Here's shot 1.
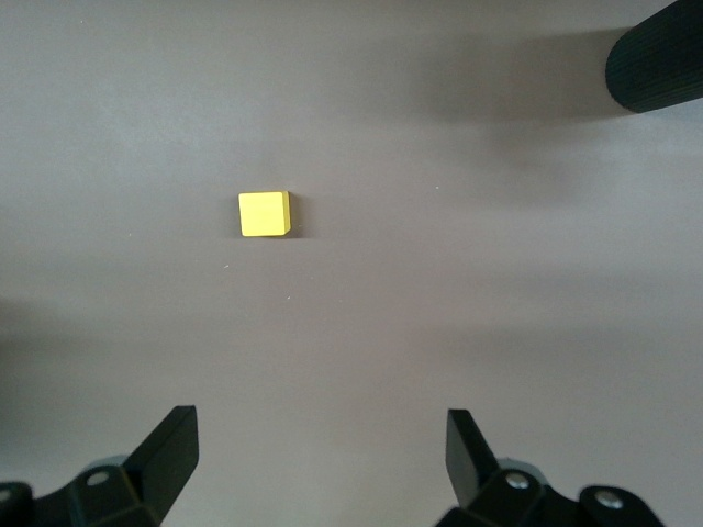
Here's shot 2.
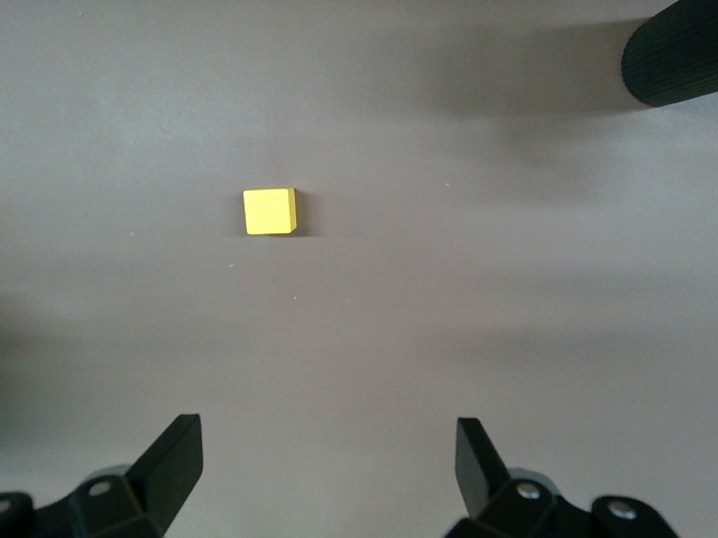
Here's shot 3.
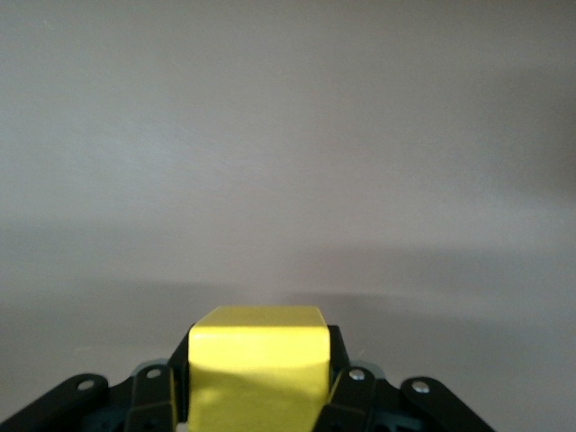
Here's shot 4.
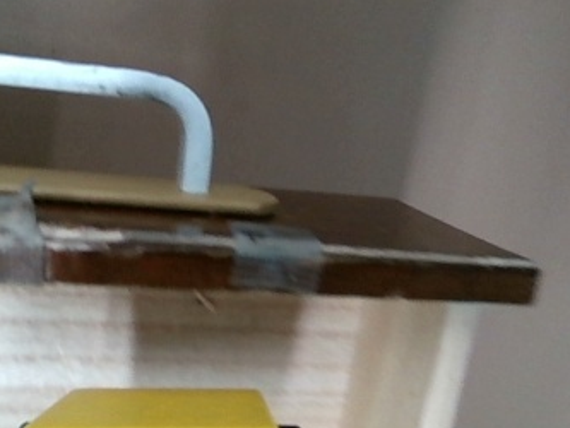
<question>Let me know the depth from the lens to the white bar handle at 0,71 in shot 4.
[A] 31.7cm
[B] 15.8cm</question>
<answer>B</answer>
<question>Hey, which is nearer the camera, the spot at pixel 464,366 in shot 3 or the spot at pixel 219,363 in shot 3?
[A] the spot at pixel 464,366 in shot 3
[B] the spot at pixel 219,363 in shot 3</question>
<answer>B</answer>
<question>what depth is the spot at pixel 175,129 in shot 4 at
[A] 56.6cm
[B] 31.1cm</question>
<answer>B</answer>
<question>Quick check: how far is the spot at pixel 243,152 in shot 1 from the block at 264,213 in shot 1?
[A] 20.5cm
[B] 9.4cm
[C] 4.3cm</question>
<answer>B</answer>
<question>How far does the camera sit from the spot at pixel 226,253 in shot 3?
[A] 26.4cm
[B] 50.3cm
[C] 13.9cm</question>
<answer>A</answer>
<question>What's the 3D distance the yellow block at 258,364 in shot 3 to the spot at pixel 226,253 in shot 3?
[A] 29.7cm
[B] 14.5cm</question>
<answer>B</answer>
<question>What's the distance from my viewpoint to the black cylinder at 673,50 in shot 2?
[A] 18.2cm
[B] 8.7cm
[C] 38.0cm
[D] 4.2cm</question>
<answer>C</answer>
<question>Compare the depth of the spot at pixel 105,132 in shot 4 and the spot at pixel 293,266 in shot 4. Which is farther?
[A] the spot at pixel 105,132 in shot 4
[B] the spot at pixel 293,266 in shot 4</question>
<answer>A</answer>
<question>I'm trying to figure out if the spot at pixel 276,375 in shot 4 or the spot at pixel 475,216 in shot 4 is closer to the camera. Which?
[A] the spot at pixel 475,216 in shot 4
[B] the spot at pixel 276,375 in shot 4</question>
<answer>B</answer>
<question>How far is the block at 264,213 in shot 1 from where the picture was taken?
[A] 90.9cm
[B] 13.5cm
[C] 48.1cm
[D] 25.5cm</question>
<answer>C</answer>
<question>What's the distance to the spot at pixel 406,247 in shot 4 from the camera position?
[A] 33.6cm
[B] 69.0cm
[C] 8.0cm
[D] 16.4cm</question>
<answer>D</answer>
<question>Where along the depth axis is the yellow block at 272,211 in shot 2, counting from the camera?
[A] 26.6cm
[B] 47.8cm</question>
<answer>B</answer>
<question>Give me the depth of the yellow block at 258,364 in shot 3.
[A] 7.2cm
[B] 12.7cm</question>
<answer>B</answer>
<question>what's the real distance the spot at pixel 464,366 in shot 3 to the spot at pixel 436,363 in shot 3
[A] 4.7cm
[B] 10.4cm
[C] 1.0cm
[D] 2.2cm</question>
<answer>D</answer>
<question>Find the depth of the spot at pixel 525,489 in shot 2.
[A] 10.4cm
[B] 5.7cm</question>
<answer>A</answer>
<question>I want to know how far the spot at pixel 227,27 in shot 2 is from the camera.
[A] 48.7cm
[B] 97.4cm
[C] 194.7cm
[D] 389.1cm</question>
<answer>A</answer>
